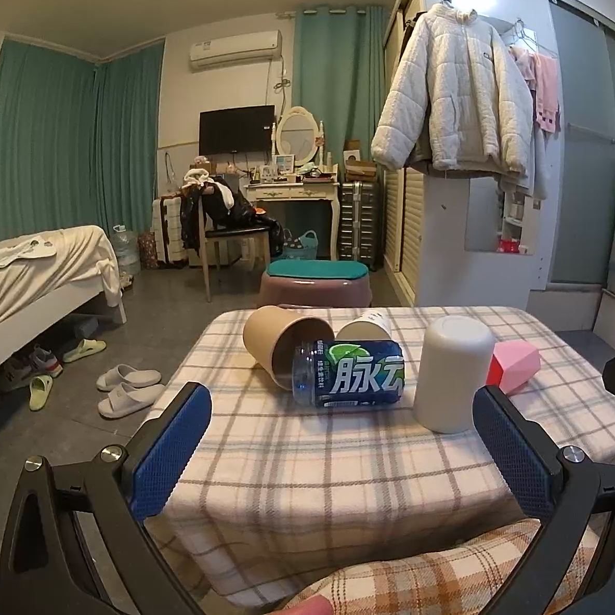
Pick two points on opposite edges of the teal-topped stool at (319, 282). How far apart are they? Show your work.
Actual size ~ 31.9 cm
Edges: (261, 280), (369, 284)
Size in the image = sqrt((369 - 261)**2 + (284 - 280)**2) = 108 px
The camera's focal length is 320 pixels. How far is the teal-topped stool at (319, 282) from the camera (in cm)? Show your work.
Distance = focal length * actual size / size in the image = 320 * 31.9 / 108 = 94.5 cm
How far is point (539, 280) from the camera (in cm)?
145.0
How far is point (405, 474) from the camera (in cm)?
24.0
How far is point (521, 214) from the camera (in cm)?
145.1
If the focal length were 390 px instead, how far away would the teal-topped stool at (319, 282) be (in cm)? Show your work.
Distance = focal length * actual size / size in the image = 390 * 31.9 / 108 = 115.2 cm
